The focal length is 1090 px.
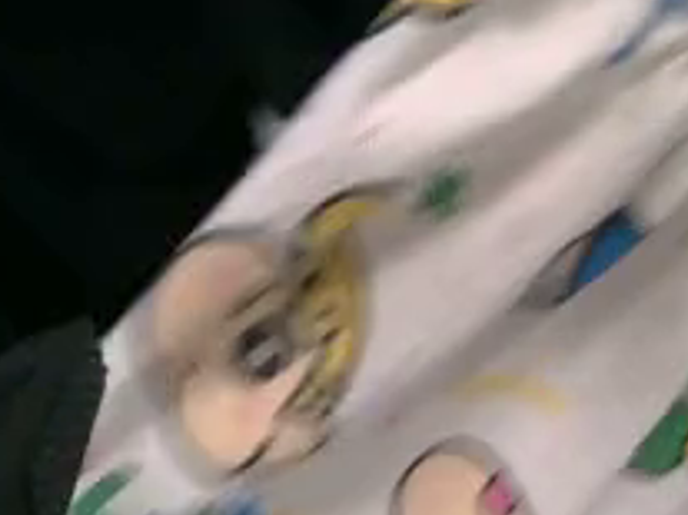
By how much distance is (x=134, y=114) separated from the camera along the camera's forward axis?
712mm

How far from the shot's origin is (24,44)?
0.66 m

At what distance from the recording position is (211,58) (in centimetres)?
68.6

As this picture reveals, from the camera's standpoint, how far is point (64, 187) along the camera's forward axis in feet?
2.43

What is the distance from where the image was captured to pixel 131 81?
692 mm
